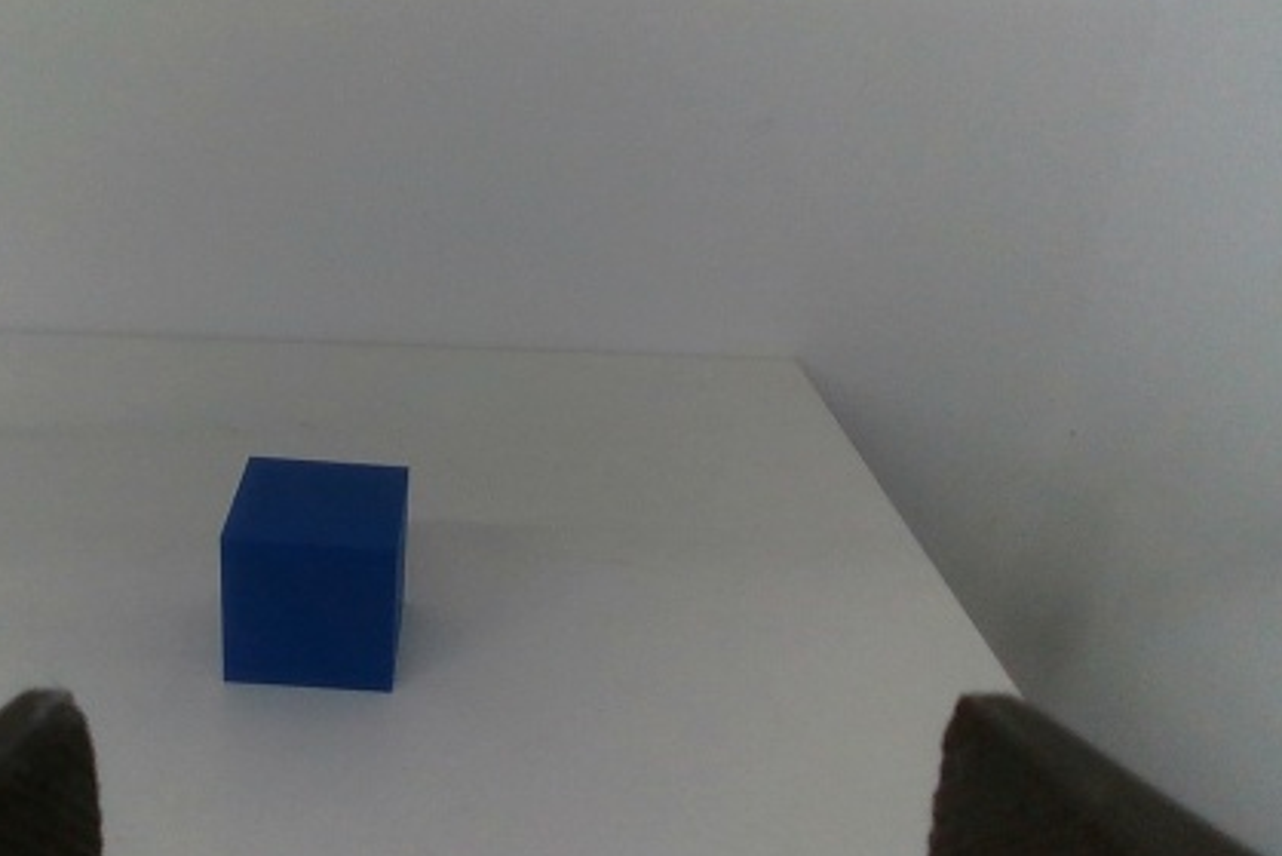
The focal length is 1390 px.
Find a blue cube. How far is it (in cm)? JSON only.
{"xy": [314, 575], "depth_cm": 39.7}
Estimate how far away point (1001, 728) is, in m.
0.107
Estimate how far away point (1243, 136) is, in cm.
56.0
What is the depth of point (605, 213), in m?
0.647
